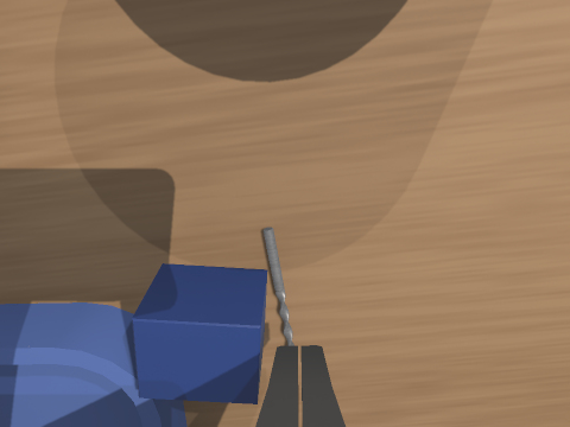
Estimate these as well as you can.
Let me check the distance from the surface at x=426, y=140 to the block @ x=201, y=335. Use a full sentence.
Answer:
The vector from the surface at x=426, y=140 to the block @ x=201, y=335 has a length of 8.0 centimetres.
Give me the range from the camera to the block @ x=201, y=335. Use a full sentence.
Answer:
The distance from the camera to the block @ x=201, y=335 is 11.6 centimetres.
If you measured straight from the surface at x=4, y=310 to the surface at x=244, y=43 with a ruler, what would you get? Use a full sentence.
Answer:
The real-world distance between the surface at x=4, y=310 and the surface at x=244, y=43 is approximately 11.3 centimetres.
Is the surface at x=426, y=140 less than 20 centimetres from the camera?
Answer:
yes
